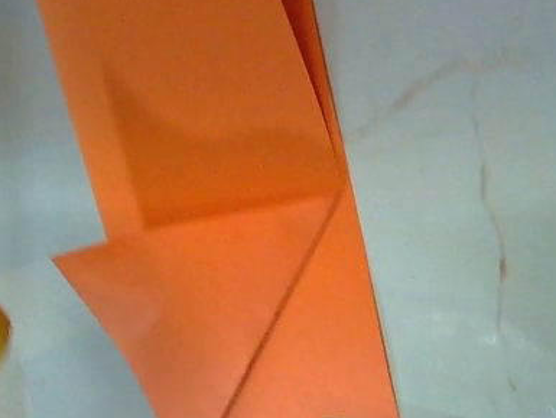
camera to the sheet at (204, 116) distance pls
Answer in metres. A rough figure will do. 0.14m
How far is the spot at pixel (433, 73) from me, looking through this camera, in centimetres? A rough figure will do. 10cm
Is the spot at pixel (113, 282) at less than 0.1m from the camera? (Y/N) N
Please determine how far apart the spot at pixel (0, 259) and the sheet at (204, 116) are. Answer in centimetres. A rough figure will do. 19cm
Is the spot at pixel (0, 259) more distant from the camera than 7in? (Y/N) Y
